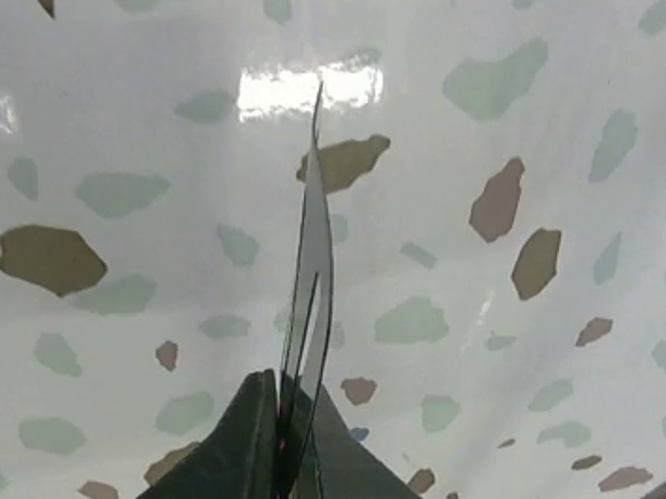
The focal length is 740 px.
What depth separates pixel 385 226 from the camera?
0.165 m

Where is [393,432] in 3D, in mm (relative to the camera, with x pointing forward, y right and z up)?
(203, 17, -51)

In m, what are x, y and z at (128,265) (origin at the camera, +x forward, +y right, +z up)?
(0.152, -0.043, -0.003)

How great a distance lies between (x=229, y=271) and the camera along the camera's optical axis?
160 millimetres

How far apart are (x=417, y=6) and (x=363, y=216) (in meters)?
0.044

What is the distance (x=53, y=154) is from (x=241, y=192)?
3.7cm

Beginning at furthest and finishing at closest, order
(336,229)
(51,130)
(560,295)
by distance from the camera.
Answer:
(560,295) > (336,229) > (51,130)

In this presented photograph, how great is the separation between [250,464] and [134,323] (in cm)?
7.4

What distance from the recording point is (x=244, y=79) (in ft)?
0.452

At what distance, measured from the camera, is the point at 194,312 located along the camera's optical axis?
0.533 ft

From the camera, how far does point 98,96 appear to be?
0.132 m

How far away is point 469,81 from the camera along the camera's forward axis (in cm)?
15.1

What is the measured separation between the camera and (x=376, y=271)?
0.561 ft

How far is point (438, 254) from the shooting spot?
0.569ft

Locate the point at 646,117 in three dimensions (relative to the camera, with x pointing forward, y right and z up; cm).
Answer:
(16.9, 6.9, 2.9)

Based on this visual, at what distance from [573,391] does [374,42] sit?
125 millimetres

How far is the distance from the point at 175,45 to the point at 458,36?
0.054 meters

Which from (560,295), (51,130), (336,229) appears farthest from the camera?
(560,295)

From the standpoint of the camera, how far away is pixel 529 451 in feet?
0.740

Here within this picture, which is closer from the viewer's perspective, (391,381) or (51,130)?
(51,130)

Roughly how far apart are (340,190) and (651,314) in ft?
0.341

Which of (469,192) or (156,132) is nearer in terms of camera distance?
(156,132)

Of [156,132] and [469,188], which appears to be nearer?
[156,132]
